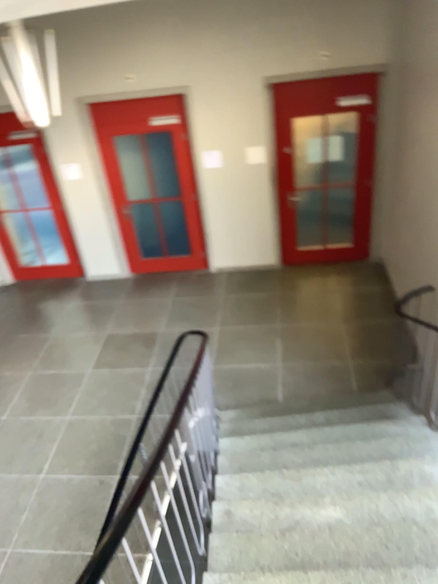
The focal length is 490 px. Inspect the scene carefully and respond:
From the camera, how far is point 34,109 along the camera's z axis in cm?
377

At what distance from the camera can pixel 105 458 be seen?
4.38m

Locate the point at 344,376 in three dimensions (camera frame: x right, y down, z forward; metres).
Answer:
(1.24, 0.86, 4.89)

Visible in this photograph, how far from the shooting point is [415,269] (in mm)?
4816

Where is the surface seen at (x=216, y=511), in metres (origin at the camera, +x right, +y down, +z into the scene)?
(-0.02, 1.25, 2.79)

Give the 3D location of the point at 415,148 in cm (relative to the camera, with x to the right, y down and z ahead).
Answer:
(191, -139, 480)

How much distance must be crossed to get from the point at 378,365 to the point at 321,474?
206cm

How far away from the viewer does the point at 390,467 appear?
317 cm

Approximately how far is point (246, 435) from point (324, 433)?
602mm

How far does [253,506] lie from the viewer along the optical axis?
2824 mm

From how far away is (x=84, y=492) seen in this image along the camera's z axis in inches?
162

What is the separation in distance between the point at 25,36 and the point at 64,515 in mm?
3670

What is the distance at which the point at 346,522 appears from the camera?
2602mm

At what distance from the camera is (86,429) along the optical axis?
4742mm

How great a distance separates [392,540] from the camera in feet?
7.98

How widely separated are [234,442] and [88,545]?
1356 millimetres
